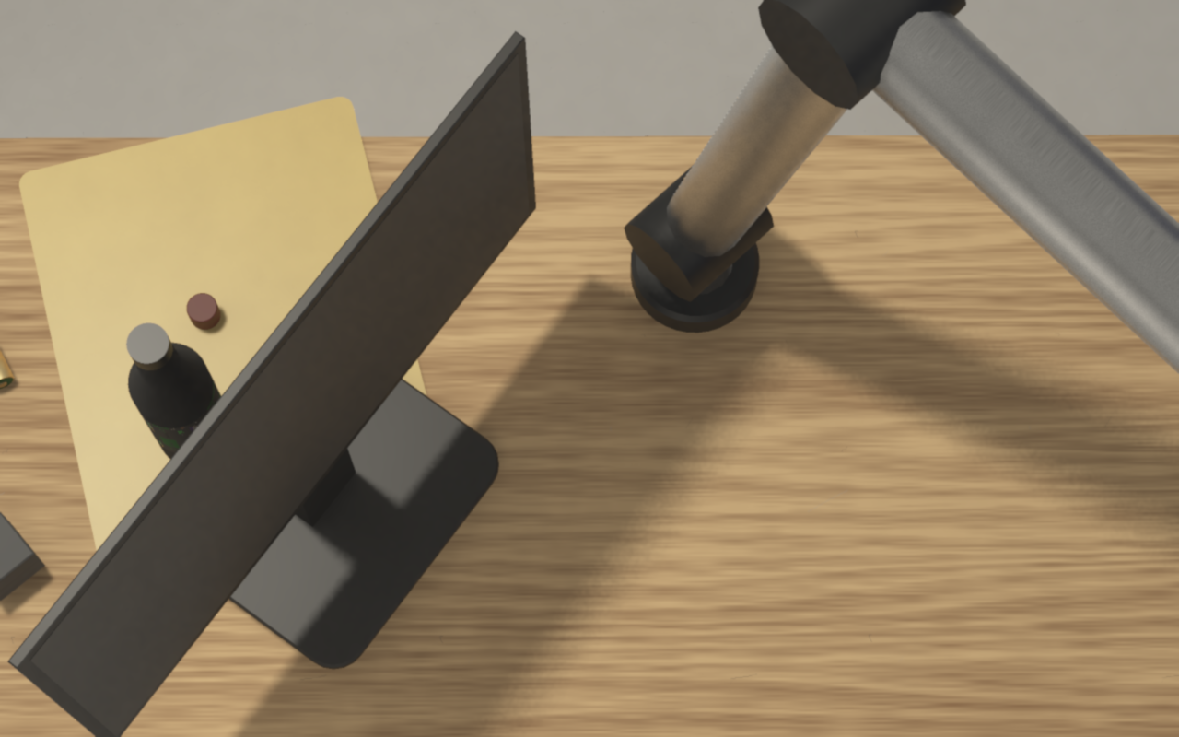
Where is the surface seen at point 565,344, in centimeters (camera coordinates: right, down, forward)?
(-1.9, -1.9, 208.4)

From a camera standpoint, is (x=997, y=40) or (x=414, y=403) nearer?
(x=414, y=403)

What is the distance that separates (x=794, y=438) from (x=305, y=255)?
42.0 centimetres

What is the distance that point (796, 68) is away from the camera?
1465 millimetres

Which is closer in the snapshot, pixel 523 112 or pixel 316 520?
pixel 523 112

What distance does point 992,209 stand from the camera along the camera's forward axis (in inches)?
83.34

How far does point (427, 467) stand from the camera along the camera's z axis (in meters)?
2.043

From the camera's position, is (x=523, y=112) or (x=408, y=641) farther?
(x=408, y=641)

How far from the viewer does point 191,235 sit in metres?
2.110

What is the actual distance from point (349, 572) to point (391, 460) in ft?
0.311

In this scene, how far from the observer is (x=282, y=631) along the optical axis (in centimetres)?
200.5

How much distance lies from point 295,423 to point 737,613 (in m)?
0.432

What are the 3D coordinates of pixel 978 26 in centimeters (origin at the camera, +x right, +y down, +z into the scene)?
(46.3, -40.7, 310.5)

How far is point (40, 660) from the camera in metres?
1.592

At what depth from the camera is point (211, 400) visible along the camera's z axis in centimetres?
195.0

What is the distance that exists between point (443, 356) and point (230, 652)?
288mm

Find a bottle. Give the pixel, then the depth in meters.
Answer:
(169, 385), 1.889 meters

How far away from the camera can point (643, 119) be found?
10.076 ft

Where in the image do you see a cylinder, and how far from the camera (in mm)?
[204, 311], 2069 mm
